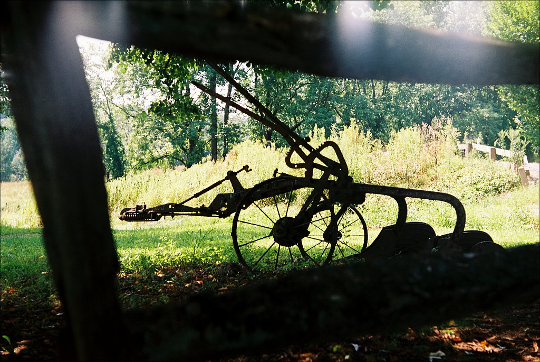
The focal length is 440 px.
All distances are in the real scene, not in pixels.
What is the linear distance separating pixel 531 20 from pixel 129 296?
14.9m

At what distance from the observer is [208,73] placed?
65.1 feet

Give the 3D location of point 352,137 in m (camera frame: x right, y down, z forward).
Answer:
(2.81, -1.47, 15.14)

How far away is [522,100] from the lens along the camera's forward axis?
46.8 feet

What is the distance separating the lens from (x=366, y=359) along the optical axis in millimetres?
3621

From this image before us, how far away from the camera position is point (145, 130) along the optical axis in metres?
23.4

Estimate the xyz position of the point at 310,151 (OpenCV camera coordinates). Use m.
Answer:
(0.49, -0.35, 5.28)

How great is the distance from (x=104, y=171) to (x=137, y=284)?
185 inches

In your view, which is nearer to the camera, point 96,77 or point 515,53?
point 515,53

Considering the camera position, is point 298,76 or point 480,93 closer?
point 298,76

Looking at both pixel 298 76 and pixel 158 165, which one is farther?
pixel 158 165

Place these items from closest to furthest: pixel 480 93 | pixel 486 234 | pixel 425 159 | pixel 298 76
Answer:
pixel 486 234 < pixel 425 159 < pixel 298 76 < pixel 480 93

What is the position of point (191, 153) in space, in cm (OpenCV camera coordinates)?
(-395, -138, 2241)

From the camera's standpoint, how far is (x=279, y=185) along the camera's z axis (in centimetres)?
565

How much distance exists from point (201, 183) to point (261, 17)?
1255 cm

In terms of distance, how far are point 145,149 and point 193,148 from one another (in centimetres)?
309

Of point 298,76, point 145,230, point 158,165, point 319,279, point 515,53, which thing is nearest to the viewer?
point 319,279

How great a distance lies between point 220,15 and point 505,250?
1.41m

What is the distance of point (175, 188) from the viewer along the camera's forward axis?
1366 cm

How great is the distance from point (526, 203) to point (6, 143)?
41460mm

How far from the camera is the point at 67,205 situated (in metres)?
1.40

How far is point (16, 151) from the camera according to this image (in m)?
37.8

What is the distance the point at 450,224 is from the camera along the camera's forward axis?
32.7 feet
